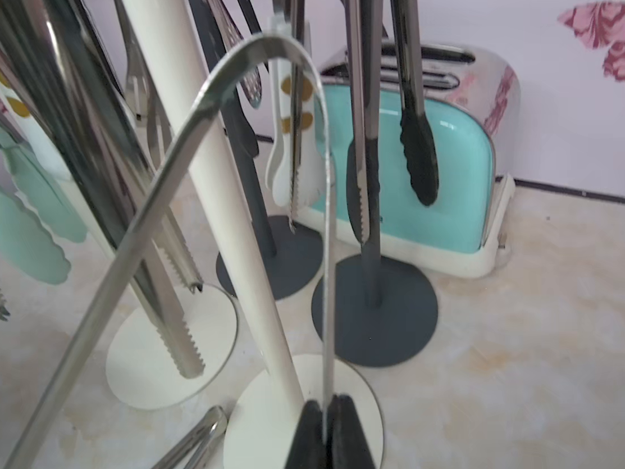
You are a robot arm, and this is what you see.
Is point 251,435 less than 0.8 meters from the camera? Yes
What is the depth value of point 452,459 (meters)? 0.320 meters
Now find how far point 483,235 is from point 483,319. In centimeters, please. 8.3 centimeters
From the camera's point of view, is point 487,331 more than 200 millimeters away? Yes
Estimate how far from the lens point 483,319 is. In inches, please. 15.7 inches
